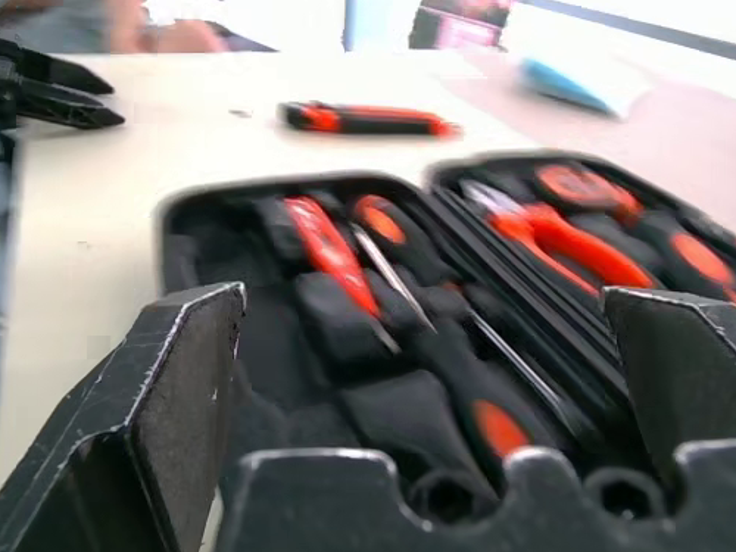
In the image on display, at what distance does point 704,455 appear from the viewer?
50 millimetres

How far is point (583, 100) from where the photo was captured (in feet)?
1.974

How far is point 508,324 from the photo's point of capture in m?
0.242

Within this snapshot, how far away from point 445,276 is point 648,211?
143 mm

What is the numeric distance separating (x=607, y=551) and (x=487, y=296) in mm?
215

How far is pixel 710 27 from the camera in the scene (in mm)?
902

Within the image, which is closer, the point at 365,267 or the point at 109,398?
the point at 109,398

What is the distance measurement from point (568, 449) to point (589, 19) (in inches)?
40.62

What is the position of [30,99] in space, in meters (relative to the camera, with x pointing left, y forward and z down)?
(0.231, 0.406, -0.121)

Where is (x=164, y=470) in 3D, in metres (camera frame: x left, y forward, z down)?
(0.022, 0.064, 0.021)

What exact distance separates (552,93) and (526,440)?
52.2 centimetres

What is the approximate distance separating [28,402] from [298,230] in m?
0.138

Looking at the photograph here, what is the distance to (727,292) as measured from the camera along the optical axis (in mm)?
257

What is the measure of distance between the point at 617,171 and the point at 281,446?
0.296 meters

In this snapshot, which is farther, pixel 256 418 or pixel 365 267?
pixel 365 267

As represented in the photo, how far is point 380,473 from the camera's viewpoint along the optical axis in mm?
51

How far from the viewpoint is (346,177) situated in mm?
340

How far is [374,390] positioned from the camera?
201 mm

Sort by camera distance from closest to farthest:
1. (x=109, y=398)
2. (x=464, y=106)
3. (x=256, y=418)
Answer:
(x=109, y=398), (x=256, y=418), (x=464, y=106)

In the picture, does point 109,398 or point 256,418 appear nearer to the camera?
point 109,398

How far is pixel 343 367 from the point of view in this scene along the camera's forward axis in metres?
0.222

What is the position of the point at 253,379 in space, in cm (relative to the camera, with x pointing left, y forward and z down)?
(4.3, 22.1, 3.9)

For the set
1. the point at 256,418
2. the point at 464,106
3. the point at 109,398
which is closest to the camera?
the point at 109,398
